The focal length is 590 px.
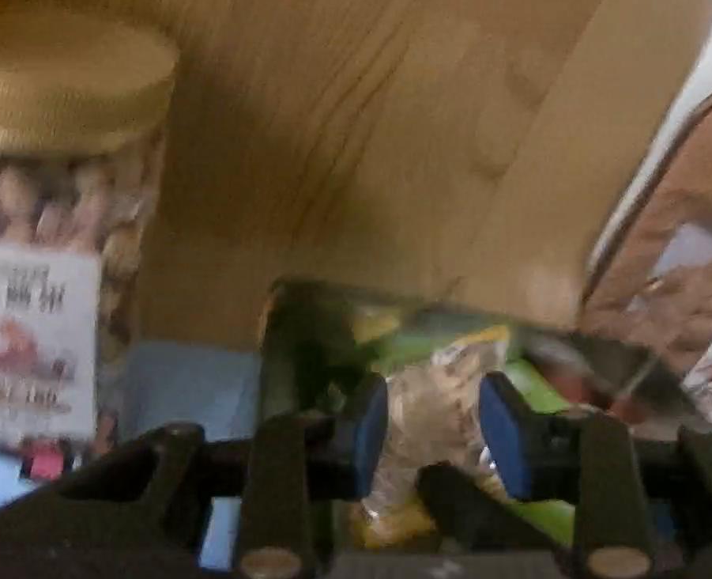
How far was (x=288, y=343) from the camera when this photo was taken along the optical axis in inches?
8.31

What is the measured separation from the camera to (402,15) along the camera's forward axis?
0.261m

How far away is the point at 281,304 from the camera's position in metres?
0.220

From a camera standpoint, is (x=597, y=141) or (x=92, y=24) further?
(x=597, y=141)

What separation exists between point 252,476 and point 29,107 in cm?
12.2

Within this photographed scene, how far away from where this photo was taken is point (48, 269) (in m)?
0.161

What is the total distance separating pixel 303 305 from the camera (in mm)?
224

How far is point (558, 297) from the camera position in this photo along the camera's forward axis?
1.292 ft

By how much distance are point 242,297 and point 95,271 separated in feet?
0.559

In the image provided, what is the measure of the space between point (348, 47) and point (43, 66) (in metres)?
0.161

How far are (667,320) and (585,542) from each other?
0.304 m

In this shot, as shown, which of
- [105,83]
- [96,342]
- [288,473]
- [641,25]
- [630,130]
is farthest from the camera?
[630,130]

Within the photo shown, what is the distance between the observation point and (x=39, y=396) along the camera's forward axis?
18.8cm

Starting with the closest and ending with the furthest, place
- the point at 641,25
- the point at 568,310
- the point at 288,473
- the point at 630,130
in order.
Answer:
the point at 288,473 → the point at 641,25 → the point at 630,130 → the point at 568,310

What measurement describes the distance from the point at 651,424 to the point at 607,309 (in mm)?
144

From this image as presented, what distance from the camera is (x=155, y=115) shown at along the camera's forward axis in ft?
0.574

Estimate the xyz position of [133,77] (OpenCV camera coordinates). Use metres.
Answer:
(-0.070, -0.063, 0.163)

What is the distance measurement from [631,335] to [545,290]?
6.9 cm

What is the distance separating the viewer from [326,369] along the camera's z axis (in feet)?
0.716

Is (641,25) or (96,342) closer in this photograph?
(96,342)

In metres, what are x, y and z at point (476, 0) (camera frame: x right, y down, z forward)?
(0.056, -0.141, 0.259)

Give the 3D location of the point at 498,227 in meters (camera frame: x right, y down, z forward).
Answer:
(0.088, -0.038, 0.356)
